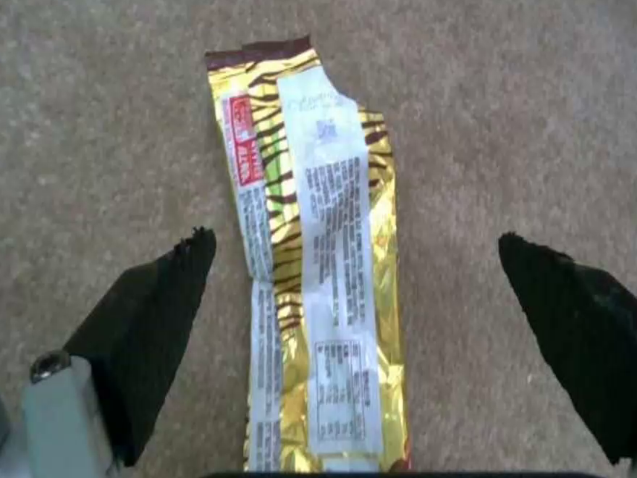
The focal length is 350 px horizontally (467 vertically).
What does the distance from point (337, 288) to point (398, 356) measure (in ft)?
0.122

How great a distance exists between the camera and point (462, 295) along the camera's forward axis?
0.200 m

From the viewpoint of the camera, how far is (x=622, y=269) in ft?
0.765

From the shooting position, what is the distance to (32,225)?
0.510ft

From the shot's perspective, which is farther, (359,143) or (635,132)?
(635,132)

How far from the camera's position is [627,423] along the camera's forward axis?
0.241ft

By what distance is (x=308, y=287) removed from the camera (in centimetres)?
16.6

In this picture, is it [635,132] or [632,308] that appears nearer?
[632,308]

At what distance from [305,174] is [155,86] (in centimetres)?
8.5

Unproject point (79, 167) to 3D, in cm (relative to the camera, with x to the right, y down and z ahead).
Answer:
(-10.9, -2.4, 16.4)

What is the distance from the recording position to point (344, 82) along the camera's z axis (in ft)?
0.676

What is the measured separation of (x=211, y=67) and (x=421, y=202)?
125 mm

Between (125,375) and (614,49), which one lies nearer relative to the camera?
(125,375)

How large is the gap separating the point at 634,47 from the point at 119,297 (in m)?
0.381

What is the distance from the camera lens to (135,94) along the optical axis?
0.575ft

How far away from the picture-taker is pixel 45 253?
155 millimetres

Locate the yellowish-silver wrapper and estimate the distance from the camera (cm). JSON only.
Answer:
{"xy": [315, 273], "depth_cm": 16.6}

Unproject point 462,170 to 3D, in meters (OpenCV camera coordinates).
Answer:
(0.089, -0.032, 0.215)
